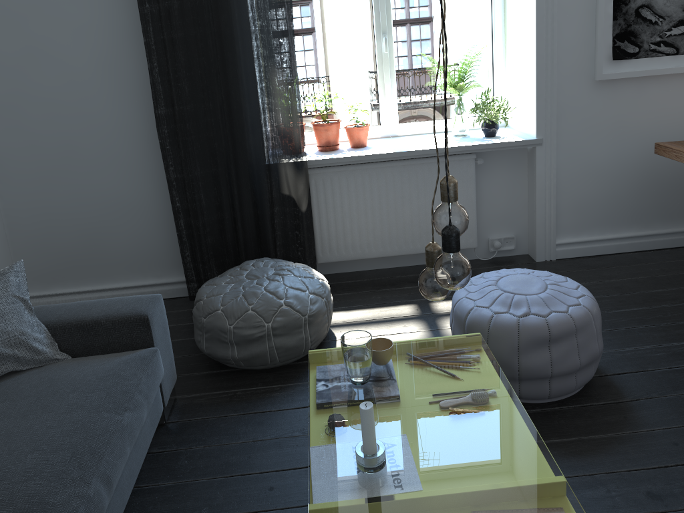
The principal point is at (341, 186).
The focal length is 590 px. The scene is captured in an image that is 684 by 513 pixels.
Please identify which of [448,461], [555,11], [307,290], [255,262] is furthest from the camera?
[448,461]

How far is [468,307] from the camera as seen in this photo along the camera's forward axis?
2.36 m

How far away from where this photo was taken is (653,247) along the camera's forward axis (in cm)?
364

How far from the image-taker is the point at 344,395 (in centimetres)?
1101

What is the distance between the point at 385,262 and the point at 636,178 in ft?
5.24

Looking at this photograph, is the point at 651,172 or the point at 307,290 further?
the point at 651,172

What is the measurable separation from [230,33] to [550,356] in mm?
2175

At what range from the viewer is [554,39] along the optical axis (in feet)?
10.8

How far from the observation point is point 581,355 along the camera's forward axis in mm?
2220

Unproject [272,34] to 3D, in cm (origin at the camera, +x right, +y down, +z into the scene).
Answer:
(-37, -80, 310)

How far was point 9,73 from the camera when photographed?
3202mm

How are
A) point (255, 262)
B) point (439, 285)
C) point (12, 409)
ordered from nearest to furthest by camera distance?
point (439, 285)
point (12, 409)
point (255, 262)

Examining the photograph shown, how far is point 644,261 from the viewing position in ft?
11.4

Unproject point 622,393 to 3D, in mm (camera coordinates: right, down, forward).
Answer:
(1096, 809, 2294)

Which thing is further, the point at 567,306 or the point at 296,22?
the point at 296,22

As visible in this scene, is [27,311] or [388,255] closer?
[27,311]

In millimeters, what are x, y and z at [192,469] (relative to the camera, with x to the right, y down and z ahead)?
(-530, 1003, 2086)

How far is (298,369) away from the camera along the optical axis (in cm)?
266

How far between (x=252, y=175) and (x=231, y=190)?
0.15m

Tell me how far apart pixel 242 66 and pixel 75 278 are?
1.64m

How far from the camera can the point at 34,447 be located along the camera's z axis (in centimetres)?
165

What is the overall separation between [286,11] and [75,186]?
1.58m

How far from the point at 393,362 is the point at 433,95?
7900 millimetres
